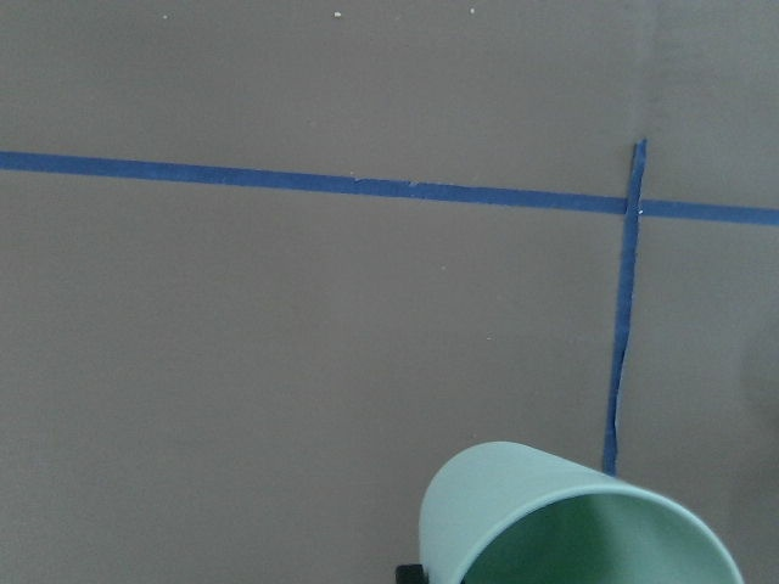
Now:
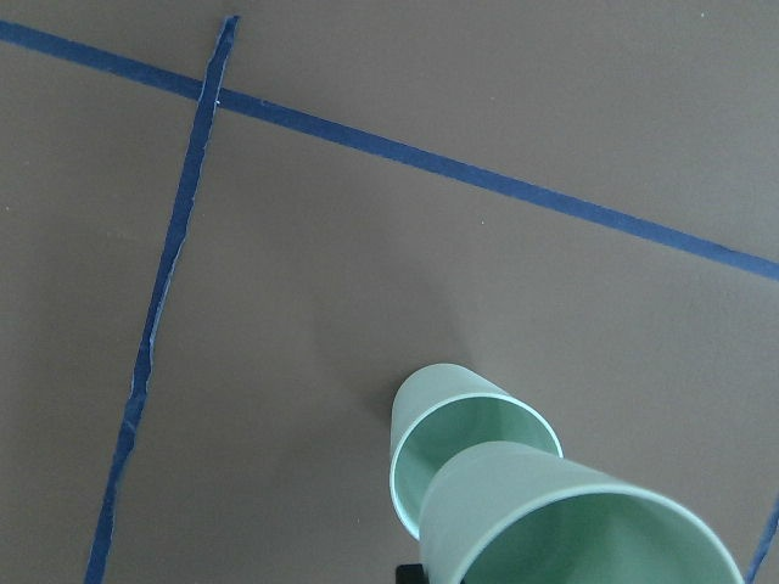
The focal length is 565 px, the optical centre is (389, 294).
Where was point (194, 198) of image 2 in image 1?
[632, 296]
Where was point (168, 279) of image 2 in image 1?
[622, 369]
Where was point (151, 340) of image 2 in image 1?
[615, 424]
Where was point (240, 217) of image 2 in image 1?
[671, 303]
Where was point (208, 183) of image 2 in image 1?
[642, 281]
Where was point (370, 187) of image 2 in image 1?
[771, 255]
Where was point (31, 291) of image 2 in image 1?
[513, 404]
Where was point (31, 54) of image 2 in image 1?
[491, 207]
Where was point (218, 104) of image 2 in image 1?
[641, 213]
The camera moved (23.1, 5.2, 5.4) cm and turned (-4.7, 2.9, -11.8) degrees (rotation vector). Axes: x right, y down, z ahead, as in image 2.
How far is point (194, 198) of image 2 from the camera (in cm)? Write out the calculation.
Match in image 1: (632, 296)
Lens distortion: small
Without the rotation = (632, 296) rotated by (4.7, -2.9, 11.8) degrees = (598, 296)
Disparity in x = 598 - 194 = 404 px
Pixels from centre = 598 - 389 = 209 px
Depth = (focal length * move right - pixels from centre * move ahead) / disparity = (565 * 23.1 - 209 * 5.4) / 404 = (13051.5 - 1128.6) / 404 = 11922.9 / 404 = 29.5 cm
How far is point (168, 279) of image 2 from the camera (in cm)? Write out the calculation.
Match in image 1: (622, 369)
Lens distortion: small
Without the rotation = (622, 369) rotated by (4.7, -2.9, 11.8) degrees = (572, 363)
Disparity in x = 572 - 168 = 404 px
Pixels from centre = 572 - 389 = 183 px
Depth = (focal length * move right - pixels from centre * move ahead) / disparity = (565 * 23.1 - 183 * 5.4) / 404 = (13051.5 - 988.2) / 404 = 12063.3 / 404 = 29.9 cm
